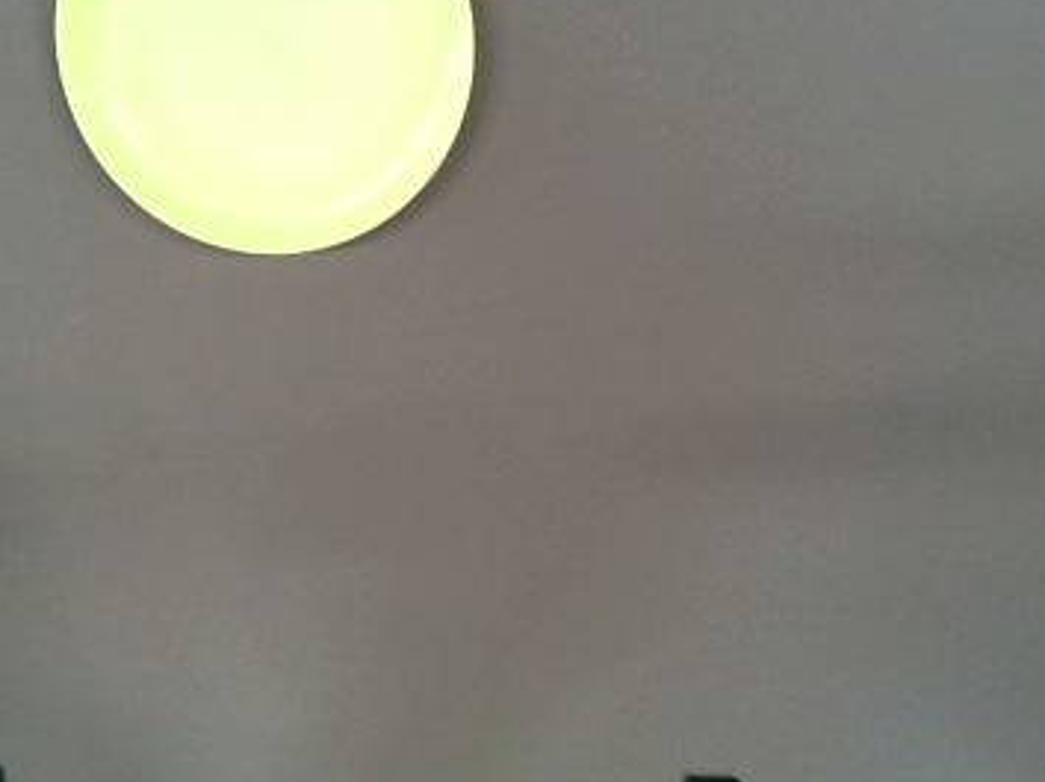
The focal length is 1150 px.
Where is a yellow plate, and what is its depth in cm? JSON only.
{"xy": [264, 1], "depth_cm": 51.1}
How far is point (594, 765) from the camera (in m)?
0.658
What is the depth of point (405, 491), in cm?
59.7
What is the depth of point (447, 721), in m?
0.647
